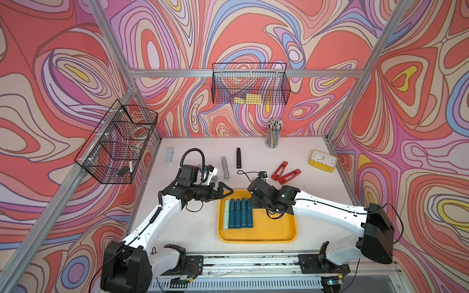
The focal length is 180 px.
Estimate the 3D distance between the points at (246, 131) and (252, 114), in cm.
14.6
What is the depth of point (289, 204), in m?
0.534
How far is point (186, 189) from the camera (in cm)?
59.4
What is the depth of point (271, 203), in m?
0.593
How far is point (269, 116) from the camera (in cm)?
115.4
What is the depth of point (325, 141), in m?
1.255
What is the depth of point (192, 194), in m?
0.635
